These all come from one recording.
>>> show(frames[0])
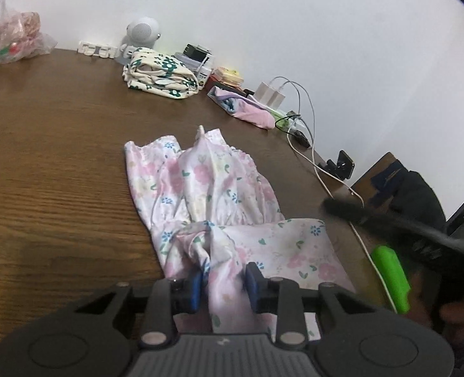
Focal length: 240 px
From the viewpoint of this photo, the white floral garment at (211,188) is 18.4 cm away.
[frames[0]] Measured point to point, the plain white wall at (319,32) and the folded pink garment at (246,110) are 45.9 cm apart.
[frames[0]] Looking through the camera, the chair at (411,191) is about 73.1 cm away.
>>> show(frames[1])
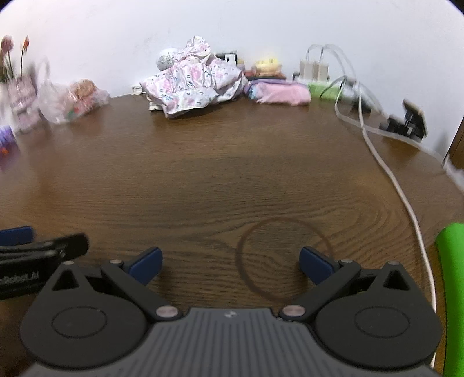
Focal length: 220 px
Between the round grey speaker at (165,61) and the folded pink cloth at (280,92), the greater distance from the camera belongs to the round grey speaker.
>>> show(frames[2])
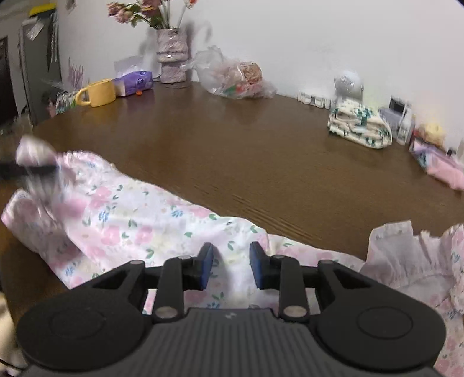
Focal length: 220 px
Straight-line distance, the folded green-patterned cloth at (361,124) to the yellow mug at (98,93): 75.6 cm.
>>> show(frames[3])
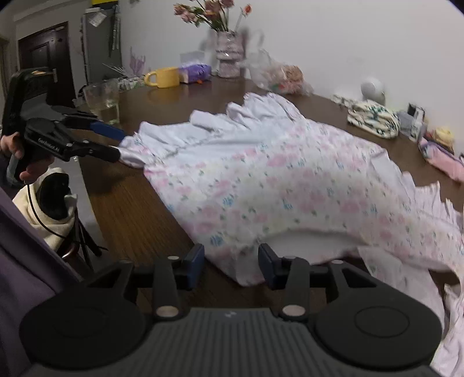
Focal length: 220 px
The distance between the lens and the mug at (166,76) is 75.0 cm.
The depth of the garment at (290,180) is 26.3 cm.
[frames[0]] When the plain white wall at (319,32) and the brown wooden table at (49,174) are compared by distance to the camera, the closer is the brown wooden table.
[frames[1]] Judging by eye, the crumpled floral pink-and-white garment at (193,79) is 35.7 cm from the camera.
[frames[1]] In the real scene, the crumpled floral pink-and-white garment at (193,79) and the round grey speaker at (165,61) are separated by 23.8 cm, point to point.
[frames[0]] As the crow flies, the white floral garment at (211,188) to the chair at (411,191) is 90.7 cm.
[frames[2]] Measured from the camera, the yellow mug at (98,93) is 58.3 cm away.
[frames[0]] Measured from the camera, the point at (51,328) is 4.7 cm away.
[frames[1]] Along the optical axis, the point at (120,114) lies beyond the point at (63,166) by 16.0 cm.
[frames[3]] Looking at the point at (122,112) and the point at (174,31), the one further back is the point at (174,31).
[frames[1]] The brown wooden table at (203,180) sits 23.2 cm from the camera.
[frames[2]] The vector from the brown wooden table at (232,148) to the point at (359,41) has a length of 52.0 cm.
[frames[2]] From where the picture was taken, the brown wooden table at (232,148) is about 33.9 cm away.
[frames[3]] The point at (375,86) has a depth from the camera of 49.6 cm.
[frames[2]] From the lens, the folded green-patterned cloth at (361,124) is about 38.5 cm away.
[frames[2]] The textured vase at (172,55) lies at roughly 75.0 cm from the camera.
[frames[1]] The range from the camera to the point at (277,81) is 41.4 cm.
